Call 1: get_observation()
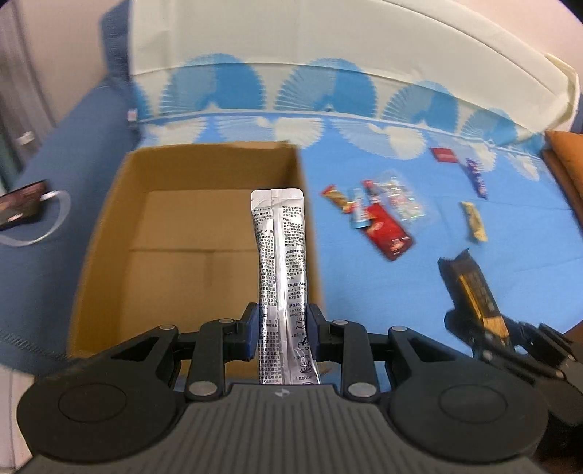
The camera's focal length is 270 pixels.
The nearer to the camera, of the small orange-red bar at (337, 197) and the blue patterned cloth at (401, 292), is the blue patterned cloth.
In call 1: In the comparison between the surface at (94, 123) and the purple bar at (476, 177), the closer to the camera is the surface at (94, 123).
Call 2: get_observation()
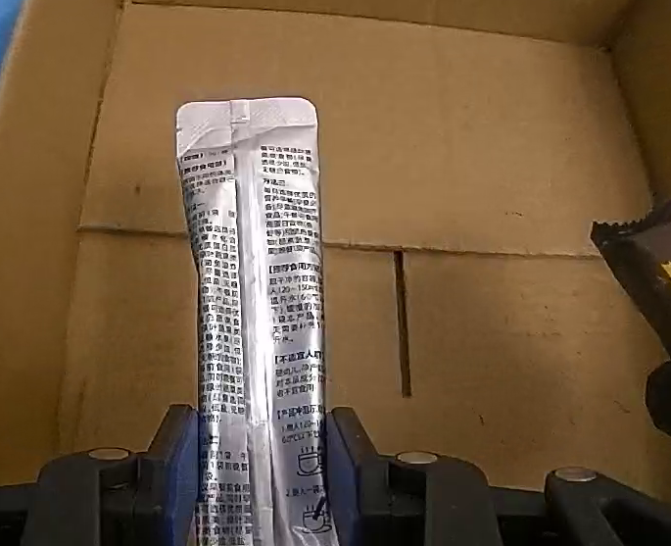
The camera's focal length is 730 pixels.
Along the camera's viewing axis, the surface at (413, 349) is 0.294 m out.
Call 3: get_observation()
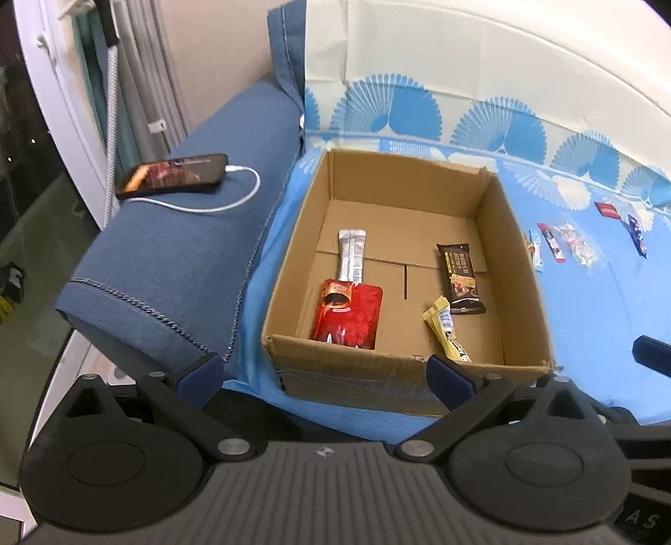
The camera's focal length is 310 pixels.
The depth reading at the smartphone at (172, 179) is 0.362 m.
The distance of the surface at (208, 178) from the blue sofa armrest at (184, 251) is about 0.107 m.
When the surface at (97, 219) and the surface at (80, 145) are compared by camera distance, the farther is the surface at (97, 219).
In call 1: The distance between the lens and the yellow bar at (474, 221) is 0.495 m.
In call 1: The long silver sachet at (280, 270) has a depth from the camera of 0.155 m.
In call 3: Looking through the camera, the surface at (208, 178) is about 0.365 m away.
